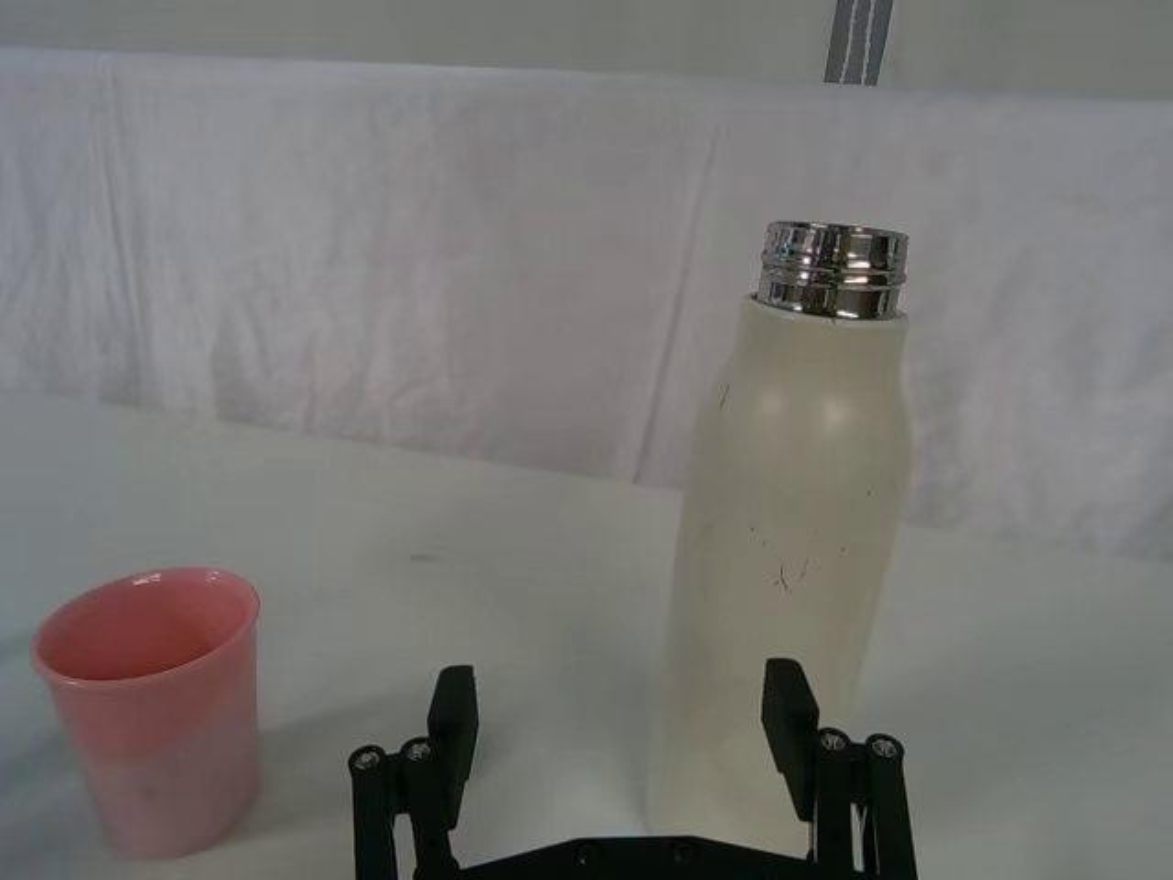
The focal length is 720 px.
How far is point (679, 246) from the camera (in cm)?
57.2
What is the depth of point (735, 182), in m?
0.55
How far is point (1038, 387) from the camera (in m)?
0.56
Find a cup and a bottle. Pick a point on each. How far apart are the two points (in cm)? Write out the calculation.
Cup: at (143, 660), depth ≈ 27.3 cm
Bottle: at (796, 481), depth ≈ 19.9 cm
Gap across the image ≈ 23.8 cm
Depth gap = 27.3 - 19.9 = 7.4 cm
Distance = sqrt(gap across the image^2 + depth gap^2) = sqrt(23.8^2 + 7.4^2) = 24.9 cm
